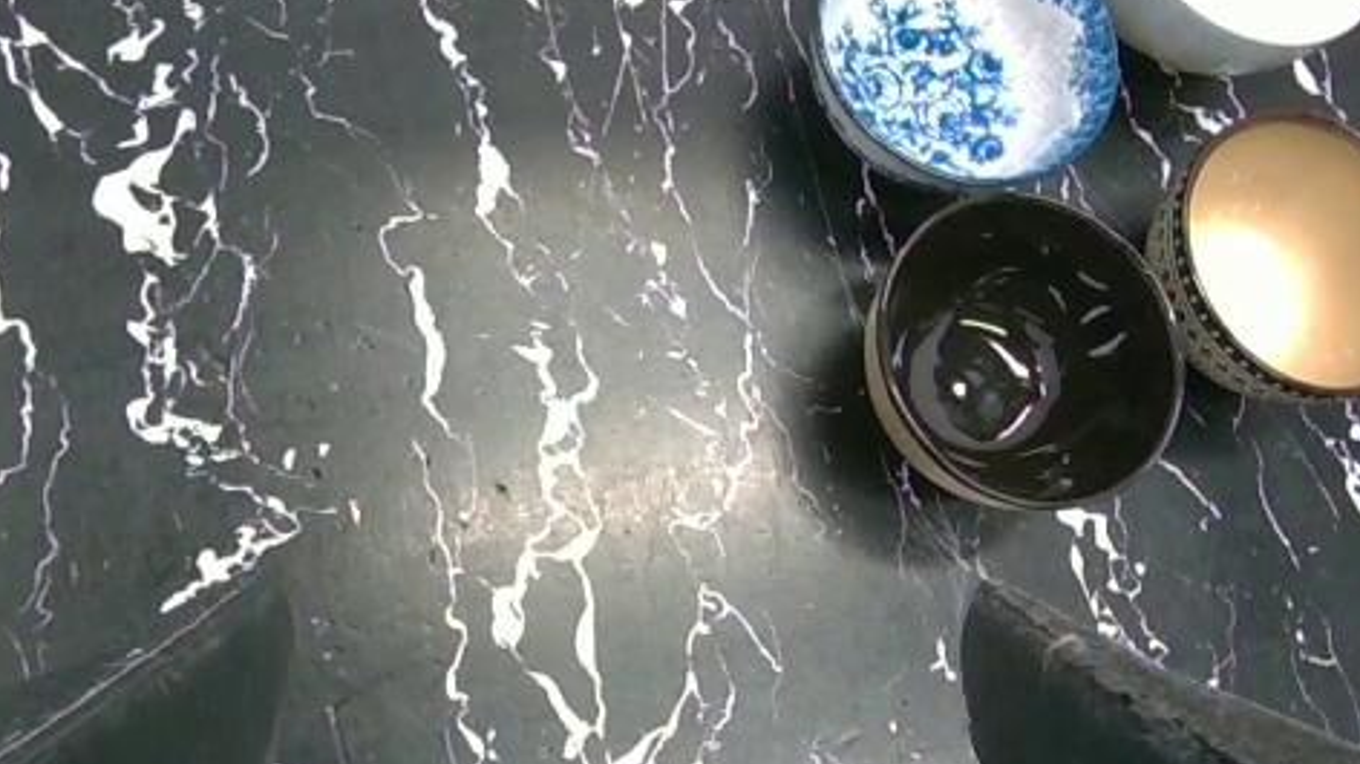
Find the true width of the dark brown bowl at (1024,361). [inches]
4.4 in

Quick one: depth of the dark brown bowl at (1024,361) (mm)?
421 mm

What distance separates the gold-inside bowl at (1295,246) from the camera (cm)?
44.7 cm

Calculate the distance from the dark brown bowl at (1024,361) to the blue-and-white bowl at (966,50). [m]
0.132 m

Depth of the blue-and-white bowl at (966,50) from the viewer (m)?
0.453 m

